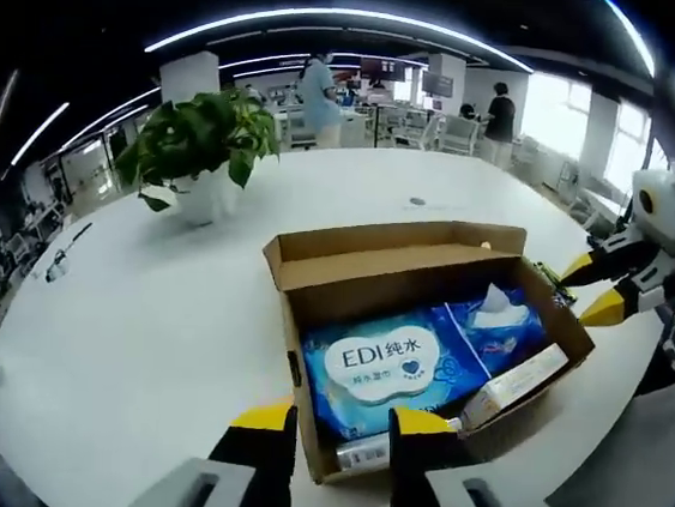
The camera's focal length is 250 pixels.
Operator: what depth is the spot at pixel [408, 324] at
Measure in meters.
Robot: Maybe 0.244 meters.
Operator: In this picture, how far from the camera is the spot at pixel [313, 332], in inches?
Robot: Estimated at 9.4 inches.
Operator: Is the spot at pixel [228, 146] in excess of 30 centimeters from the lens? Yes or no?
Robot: Yes.
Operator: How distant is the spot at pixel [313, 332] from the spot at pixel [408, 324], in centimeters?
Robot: It's about 9.7 centimeters.
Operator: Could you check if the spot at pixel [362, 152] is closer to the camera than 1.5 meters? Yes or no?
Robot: Yes.
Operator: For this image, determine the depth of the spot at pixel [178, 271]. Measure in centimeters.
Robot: The camera is 38.3 centimeters from the spot at pixel [178, 271].
